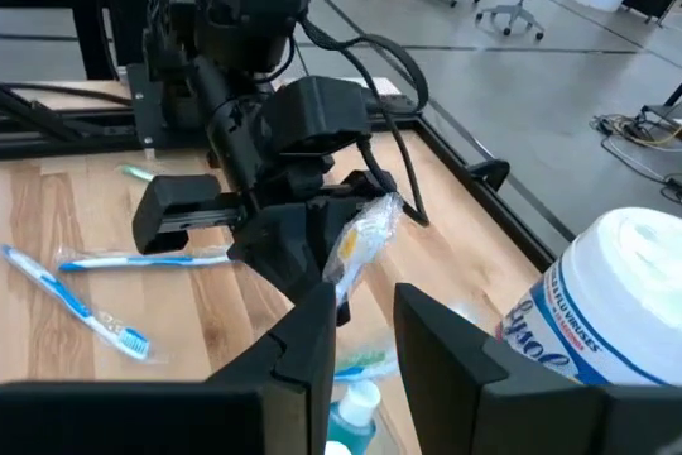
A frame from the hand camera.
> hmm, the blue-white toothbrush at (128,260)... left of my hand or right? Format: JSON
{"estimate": "left"}
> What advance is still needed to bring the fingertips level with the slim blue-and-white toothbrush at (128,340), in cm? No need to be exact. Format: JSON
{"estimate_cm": 19}
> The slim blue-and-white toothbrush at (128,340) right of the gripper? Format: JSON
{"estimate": false}
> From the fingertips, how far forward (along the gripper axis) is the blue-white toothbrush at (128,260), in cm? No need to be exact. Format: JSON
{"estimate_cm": 27}
